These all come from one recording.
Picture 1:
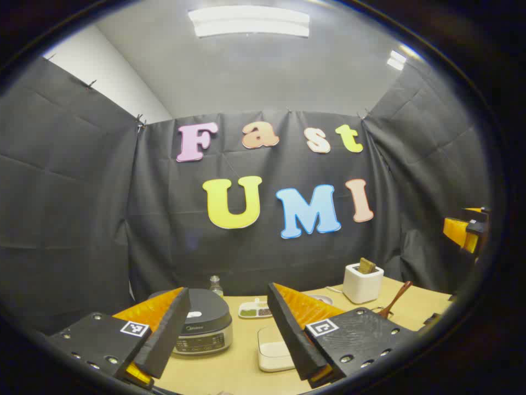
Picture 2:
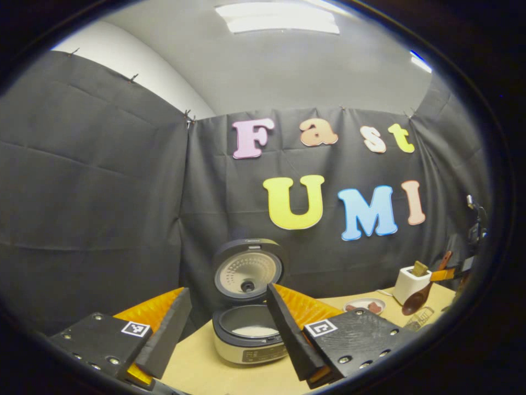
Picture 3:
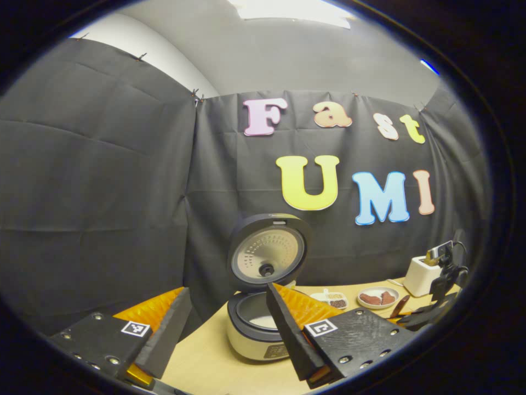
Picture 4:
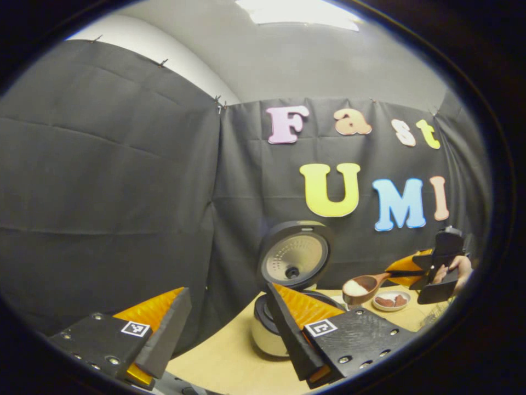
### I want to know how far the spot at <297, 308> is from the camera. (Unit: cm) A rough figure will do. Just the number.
10

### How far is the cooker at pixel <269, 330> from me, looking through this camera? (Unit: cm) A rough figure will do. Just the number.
32

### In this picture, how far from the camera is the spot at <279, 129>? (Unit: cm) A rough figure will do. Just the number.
113

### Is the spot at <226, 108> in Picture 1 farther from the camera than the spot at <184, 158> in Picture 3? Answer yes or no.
Yes

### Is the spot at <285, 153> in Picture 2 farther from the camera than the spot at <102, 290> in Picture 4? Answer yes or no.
Yes

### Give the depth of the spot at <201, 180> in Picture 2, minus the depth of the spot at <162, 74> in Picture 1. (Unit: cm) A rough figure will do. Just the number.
-68

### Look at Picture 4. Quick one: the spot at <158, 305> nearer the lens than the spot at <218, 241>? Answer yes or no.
Yes

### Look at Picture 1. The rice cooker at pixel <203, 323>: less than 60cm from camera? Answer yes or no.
Yes

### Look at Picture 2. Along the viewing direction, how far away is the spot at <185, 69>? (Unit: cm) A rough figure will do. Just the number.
189

